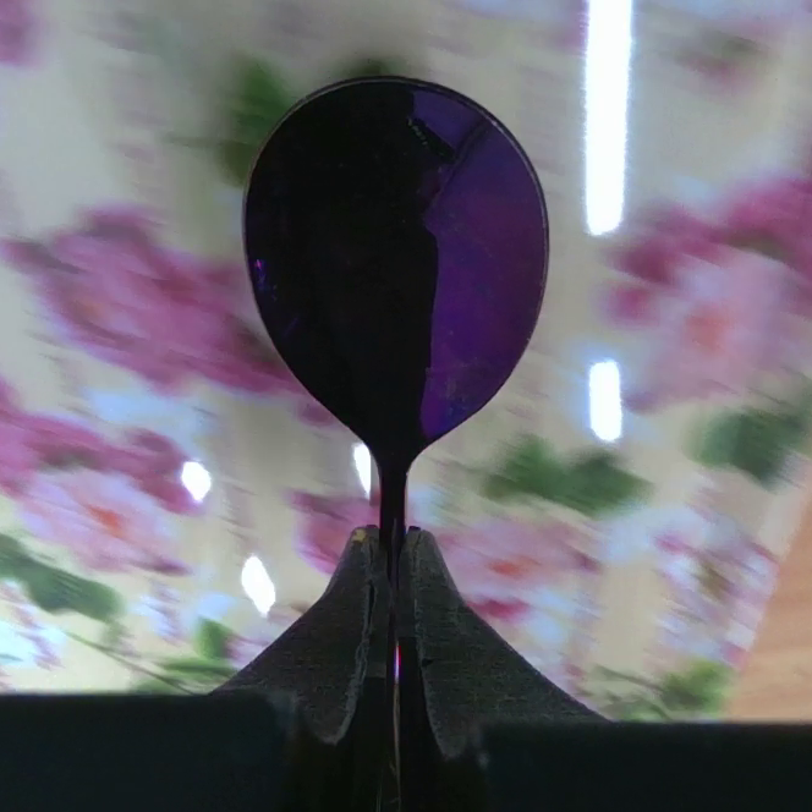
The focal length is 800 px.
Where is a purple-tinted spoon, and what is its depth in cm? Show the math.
Position in the image: (398, 257)
Edges: (286, 362), (547, 227)
Size in pixels = √((547 - 286)² + (362 - 227)²) = 294 px
Actual size ≈ 4.3 cm
Distance = focal length · actual size / size in pixels = 800 · 4.3 / 294 = 11.7 cm
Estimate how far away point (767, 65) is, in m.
0.11
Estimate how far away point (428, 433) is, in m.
0.13
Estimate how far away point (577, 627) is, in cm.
20.3
